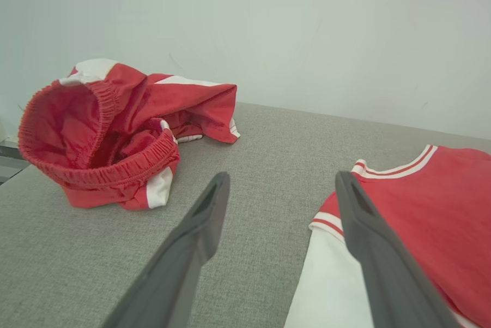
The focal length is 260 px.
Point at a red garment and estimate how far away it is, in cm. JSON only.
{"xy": [108, 119], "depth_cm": 20.9}
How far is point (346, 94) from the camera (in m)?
0.585
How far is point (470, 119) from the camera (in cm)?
58.5
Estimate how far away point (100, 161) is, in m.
0.226
